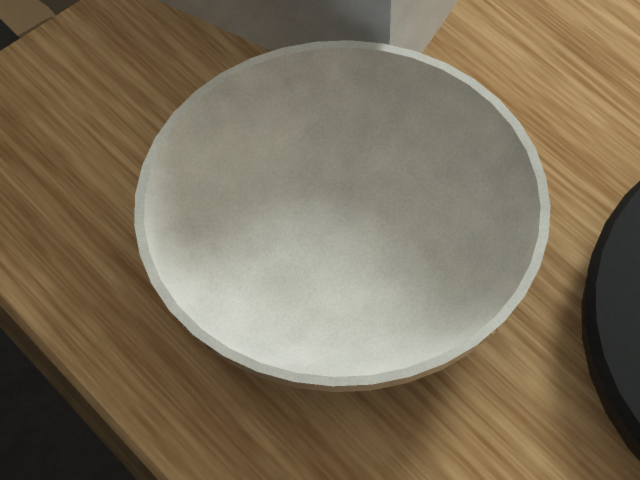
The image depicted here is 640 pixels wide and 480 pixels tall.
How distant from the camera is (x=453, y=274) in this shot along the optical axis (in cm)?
48.4

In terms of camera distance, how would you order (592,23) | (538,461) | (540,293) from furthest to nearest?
(592,23) → (540,293) → (538,461)

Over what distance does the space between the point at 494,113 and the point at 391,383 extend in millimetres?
101

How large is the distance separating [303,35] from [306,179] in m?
0.053

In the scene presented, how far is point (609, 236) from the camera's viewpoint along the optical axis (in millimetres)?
480

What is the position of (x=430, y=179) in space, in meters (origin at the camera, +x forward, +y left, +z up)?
(0.502, -0.036, 0.020)

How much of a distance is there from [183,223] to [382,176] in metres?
0.070

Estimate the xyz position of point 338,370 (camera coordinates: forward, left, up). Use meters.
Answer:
(0.459, -0.006, -0.039)

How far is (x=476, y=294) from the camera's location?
1.551 feet

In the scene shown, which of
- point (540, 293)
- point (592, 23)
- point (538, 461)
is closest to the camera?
point (538, 461)

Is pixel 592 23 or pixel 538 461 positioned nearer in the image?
pixel 538 461

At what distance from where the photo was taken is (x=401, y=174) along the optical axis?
506 millimetres

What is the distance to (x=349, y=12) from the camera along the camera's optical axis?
500mm

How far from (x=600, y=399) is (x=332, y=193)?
0.111 metres

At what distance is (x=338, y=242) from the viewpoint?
0.493 meters

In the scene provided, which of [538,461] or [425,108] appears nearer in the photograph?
[538,461]

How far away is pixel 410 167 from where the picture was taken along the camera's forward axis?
50.5 centimetres

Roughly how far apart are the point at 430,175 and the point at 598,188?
57 millimetres

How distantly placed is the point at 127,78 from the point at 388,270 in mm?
122

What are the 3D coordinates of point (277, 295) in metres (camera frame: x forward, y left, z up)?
(0.482, 0.013, -0.018)

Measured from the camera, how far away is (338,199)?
0.502 metres

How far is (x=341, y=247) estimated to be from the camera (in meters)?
0.492
